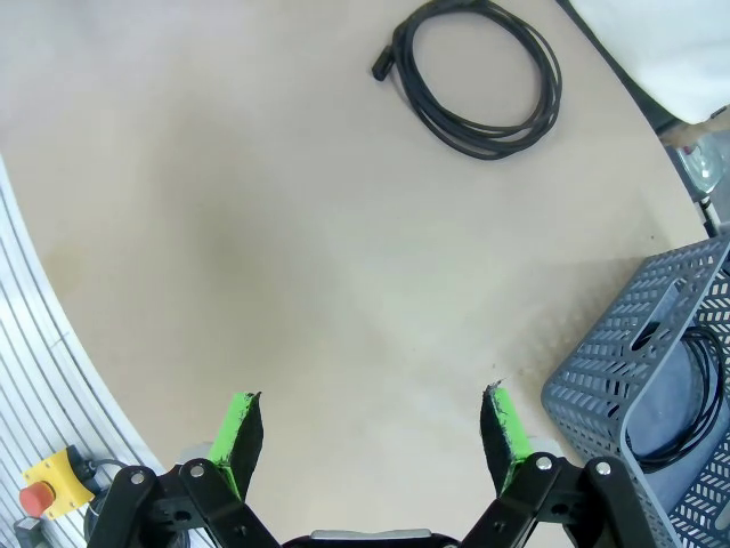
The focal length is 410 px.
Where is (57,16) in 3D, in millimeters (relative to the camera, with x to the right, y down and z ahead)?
(-350, -301, 297)

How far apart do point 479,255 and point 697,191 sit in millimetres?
1102

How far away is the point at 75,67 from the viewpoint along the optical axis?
299mm

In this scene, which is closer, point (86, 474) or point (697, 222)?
point (697, 222)

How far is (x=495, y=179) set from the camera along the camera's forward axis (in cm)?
33.4

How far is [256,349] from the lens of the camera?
306mm

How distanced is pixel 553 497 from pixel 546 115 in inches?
13.51

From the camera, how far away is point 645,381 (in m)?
0.210

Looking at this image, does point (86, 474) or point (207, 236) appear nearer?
point (207, 236)

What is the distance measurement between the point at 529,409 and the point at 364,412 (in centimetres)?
14.5

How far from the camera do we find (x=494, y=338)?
12.85 inches

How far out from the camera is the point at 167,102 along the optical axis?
1.009 ft

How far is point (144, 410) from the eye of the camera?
29.4 centimetres

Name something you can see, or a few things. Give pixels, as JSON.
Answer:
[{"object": "cable", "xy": [479, 74]}]

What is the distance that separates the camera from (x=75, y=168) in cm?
29.6

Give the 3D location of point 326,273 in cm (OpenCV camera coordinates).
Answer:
(-3.0, -0.6, 31.5)

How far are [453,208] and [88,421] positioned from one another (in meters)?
0.486

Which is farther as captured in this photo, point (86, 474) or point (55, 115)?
point (86, 474)
